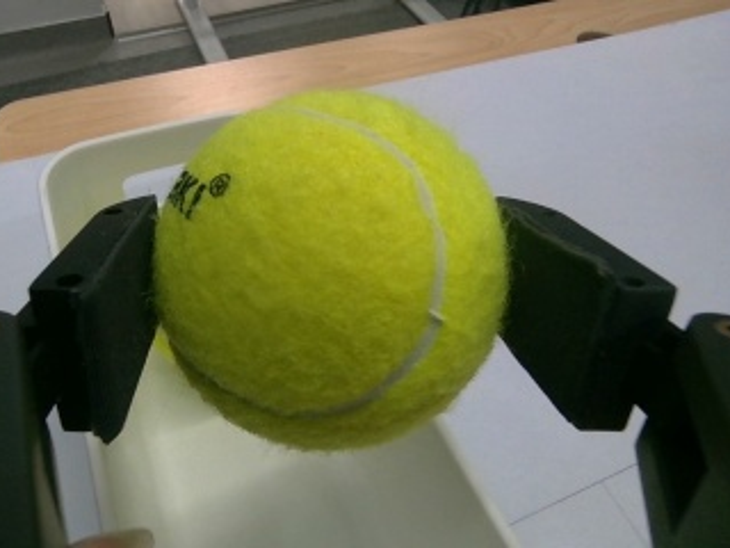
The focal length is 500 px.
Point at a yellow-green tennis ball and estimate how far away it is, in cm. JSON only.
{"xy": [327, 263], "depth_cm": 6.2}
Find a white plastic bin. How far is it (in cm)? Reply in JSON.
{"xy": [74, 172], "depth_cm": 20.6}
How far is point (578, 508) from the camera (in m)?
0.22
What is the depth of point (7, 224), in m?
0.30
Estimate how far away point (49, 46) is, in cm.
158.1
